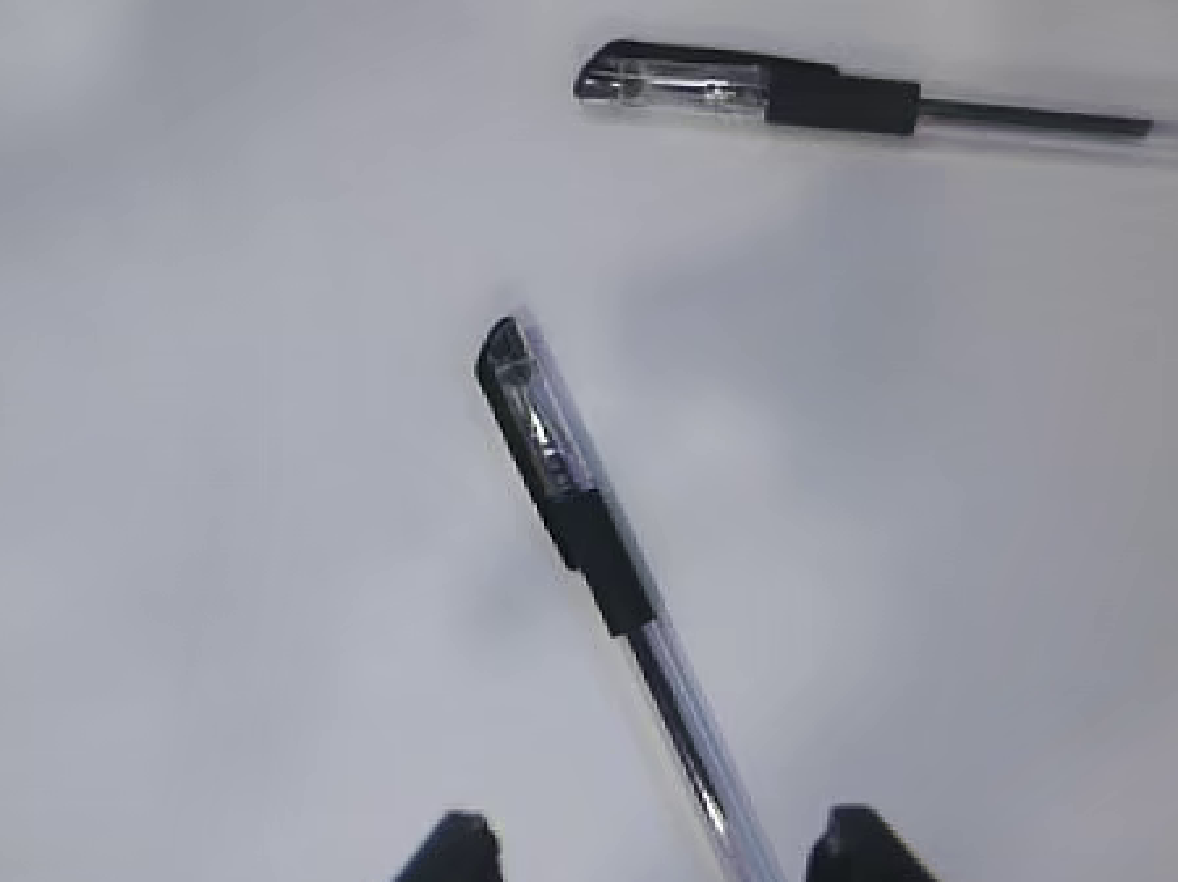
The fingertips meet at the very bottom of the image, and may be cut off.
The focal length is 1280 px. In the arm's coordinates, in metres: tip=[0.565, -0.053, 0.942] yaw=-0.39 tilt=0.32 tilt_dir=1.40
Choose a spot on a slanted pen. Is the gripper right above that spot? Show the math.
Slanted pen: at (632, 616)
Spot straight below the gripper: (682, 622)
Error right in the image ≈ -0.010 m
Error up in the image ≈ 0.003 m
Image right, in the arm's axes = (cos(yaw), sin(yaw)) = (cos(-0.39), sin(-0.39)) = (0.925, -0.380)
Image up, in the arm's axes = (-sin(yaw), cos(yaw)) = (0.380, 0.925)
Move = error right * image right + error up * image up = -0.010 * (0.925, -0.380) + 0.003 * (0.380, 0.925) = (-0.008, 0.007) m
New position = tip + move = (0.565, -0.053) + (-0.008, 0.007) = (0.557, -0.046) m
Length of the move = sqrt((-0.008)^2 + 0.007^2) = 0.011 m
Lined up (within 0.02 m)? 0.011 < 0.02, so yes
